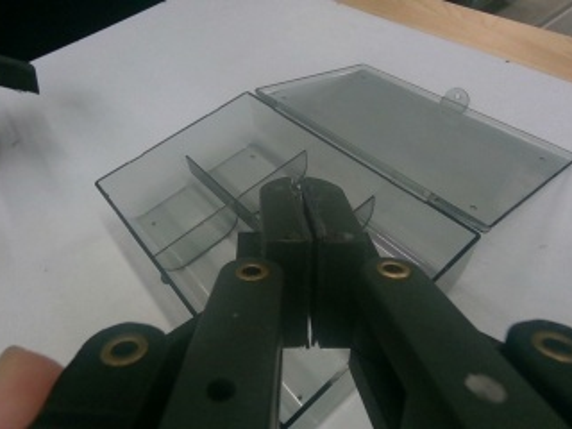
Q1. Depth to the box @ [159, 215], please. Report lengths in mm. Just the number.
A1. 271

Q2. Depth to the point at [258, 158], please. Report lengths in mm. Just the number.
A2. 295

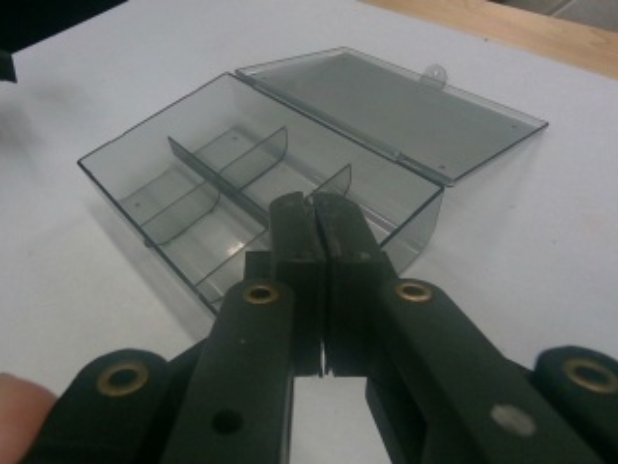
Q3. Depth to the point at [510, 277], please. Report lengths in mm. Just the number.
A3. 227

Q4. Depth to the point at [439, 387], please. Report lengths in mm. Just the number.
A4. 54

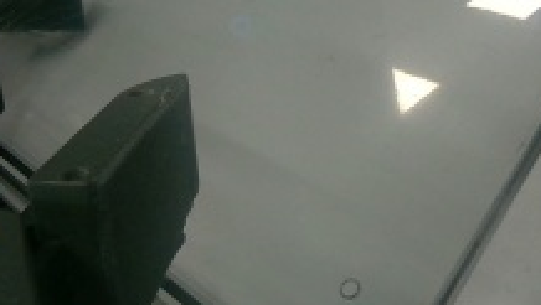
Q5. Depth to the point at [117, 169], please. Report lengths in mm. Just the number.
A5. 71

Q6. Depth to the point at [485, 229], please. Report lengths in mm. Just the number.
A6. 106

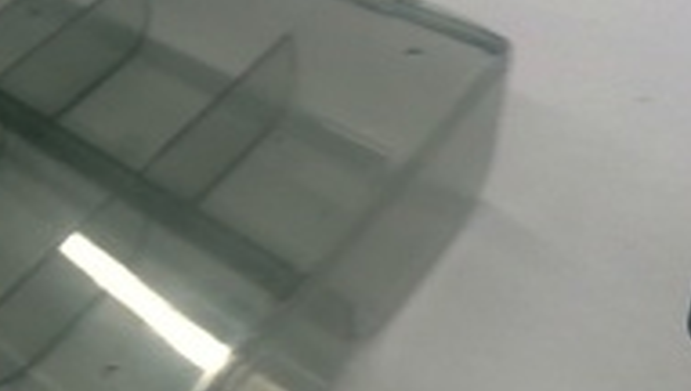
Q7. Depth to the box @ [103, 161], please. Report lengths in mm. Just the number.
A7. 195

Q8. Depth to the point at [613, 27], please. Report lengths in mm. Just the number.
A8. 246

